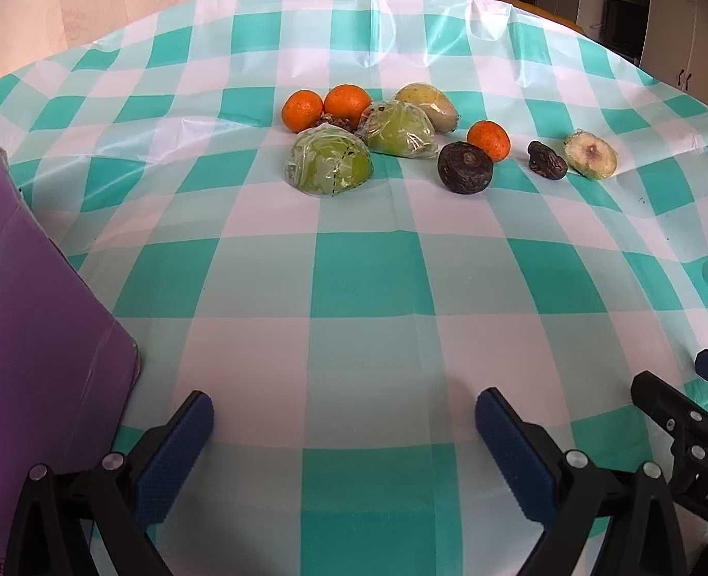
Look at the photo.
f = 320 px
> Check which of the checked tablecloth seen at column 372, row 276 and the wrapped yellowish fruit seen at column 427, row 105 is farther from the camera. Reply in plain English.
Of the pair the checked tablecloth seen at column 372, row 276 and the wrapped yellowish fruit seen at column 427, row 105, the one farther out is the wrapped yellowish fruit.
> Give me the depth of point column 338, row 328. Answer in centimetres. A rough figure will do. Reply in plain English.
Along the camera's viewing axis, point column 338, row 328 is 14 centimetres out.
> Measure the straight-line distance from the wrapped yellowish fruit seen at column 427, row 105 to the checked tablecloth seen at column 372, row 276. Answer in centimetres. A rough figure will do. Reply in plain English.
The segment joining the wrapped yellowish fruit seen at column 427, row 105 and the checked tablecloth seen at column 372, row 276 has a length of 18 centimetres.
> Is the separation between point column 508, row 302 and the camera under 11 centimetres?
nope
